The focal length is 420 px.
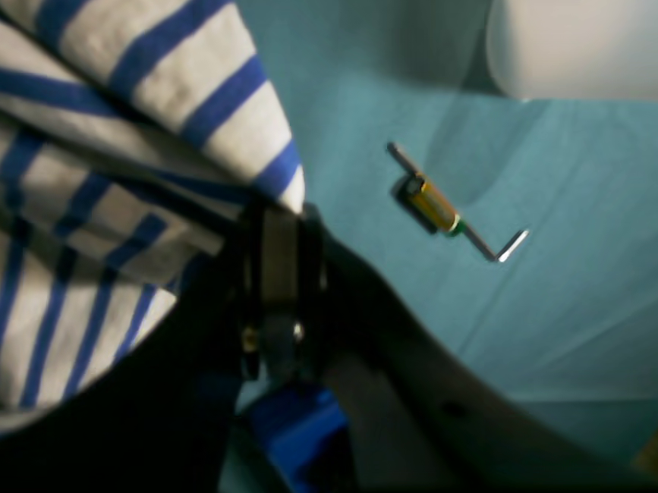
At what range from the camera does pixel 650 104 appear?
32.3cm

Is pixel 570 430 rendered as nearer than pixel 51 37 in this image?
No

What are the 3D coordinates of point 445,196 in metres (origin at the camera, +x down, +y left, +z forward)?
(-0.030, -0.069, 0.259)

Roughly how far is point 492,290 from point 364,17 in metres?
0.221

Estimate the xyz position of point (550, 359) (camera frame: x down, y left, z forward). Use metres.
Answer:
(0.112, -0.217, 0.429)

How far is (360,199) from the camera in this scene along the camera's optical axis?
0.749 ft

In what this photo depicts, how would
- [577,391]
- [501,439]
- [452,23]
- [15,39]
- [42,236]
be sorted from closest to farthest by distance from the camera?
[501,439] < [15,39] < [42,236] < [452,23] < [577,391]

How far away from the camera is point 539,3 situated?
0.201 metres

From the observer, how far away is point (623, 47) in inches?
7.13

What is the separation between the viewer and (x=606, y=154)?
323 mm

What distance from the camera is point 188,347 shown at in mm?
66

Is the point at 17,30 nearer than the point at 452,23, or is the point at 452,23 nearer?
the point at 17,30

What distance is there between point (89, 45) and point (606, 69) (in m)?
0.204

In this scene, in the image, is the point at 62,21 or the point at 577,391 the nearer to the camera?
the point at 62,21

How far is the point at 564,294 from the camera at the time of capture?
38.5 cm

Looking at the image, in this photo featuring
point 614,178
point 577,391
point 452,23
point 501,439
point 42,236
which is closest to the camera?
point 501,439

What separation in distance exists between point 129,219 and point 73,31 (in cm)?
5.4

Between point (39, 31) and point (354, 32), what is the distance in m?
0.128

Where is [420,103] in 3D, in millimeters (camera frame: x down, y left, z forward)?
(-74, -46, 221)

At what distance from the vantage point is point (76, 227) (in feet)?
0.420

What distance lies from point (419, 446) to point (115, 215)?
11.2 centimetres

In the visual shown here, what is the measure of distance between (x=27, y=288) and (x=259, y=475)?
0.213 m

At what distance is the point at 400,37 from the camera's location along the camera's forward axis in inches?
7.89
